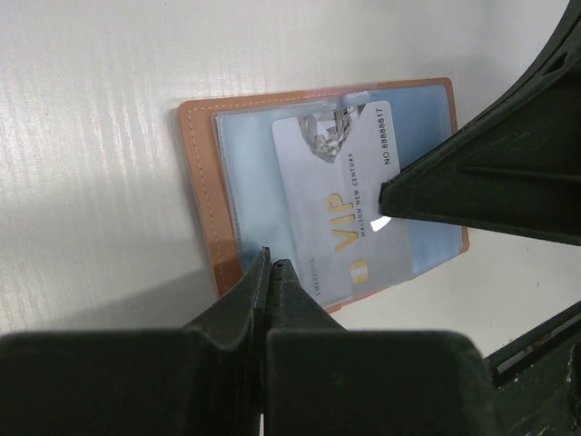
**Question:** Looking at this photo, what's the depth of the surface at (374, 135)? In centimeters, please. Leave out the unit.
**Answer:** 16.8

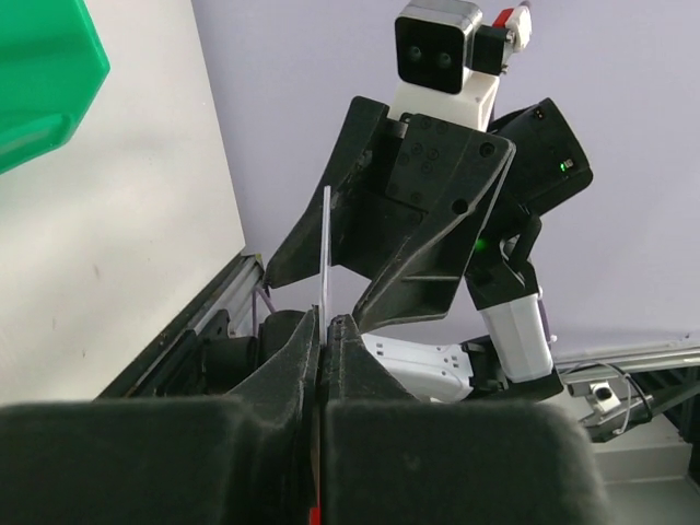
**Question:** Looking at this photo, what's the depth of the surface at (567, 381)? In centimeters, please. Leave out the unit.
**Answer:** 76.8

